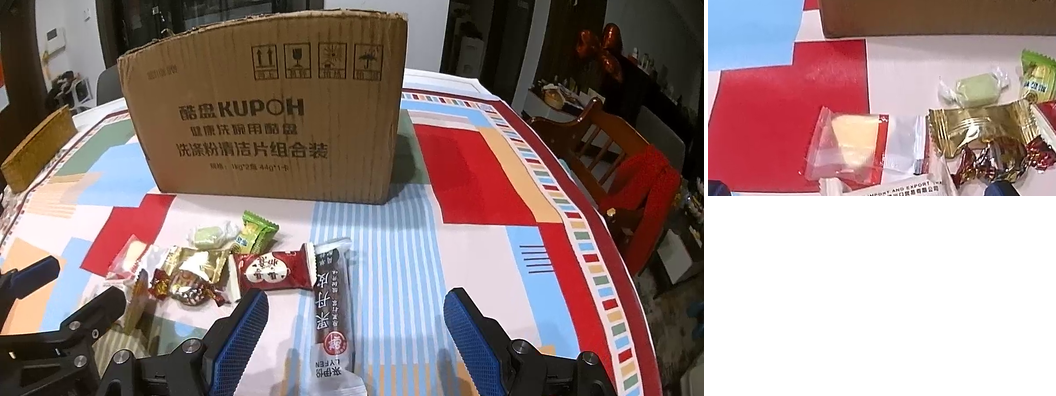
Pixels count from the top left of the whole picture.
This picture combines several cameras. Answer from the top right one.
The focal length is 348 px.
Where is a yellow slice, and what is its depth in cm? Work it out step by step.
Position in the image: (855, 143)
Endpoints: (836, 140), (876, 143)
Span in the image = sqrt((876 - 836)^2 + (143 - 140)^2) = 40 px
Actual span ≈ 2.0 cm
Distance = focal length * actual span / span in the image = 348 * 2.0 / 40 = 17.4 cm
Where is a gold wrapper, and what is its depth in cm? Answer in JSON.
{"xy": [979, 126], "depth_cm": 16.8}
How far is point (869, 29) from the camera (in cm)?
22.0
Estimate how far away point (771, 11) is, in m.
0.26
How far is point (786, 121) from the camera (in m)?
0.19
